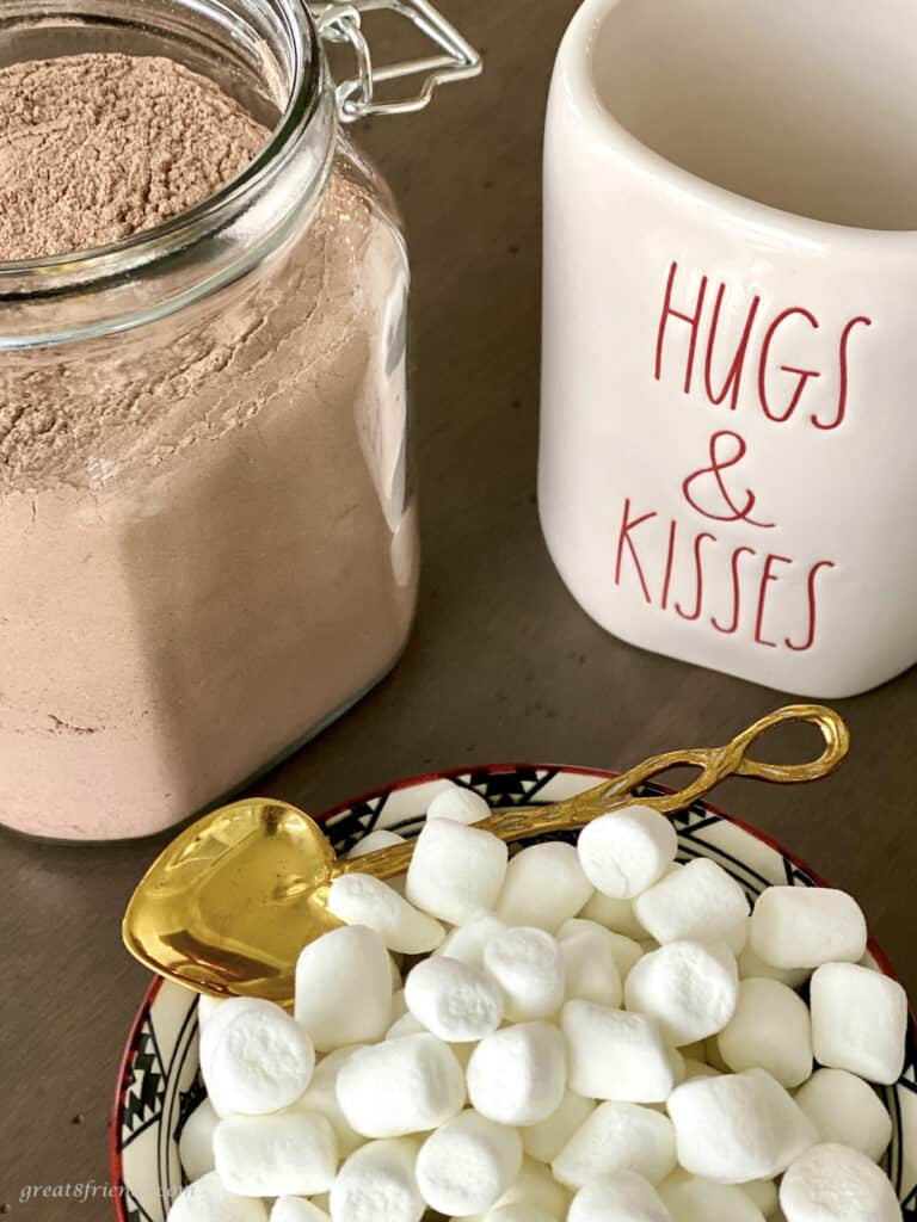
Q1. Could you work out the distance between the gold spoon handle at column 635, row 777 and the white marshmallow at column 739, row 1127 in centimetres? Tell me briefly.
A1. 7.5 cm

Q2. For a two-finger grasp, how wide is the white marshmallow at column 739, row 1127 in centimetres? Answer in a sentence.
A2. I'd estimate 1.8 cm.

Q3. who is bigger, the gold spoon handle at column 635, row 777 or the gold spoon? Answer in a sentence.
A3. It'd be the gold spoon.

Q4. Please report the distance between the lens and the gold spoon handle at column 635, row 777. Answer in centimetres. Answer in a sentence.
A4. The depth is 43.2 cm.

